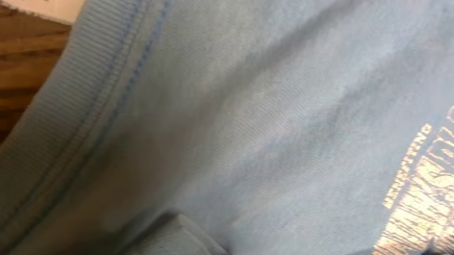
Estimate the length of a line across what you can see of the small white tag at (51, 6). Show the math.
Real span ≈ 2.0 cm
Opposite edges: (10, 6), (81, 6)
Apparent span = 81 - 10 = 71 px
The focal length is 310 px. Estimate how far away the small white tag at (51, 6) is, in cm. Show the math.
Distance = focal length × real span / apparent span = 310 × 2.0 / 71 = 8.7 cm
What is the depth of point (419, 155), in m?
0.117
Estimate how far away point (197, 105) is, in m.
0.101
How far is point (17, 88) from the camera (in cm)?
9.2
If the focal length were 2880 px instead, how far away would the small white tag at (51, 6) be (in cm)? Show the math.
Distance = focal length × real span / apparent span = 2880 × 2.0 / 71 = 81.1 cm
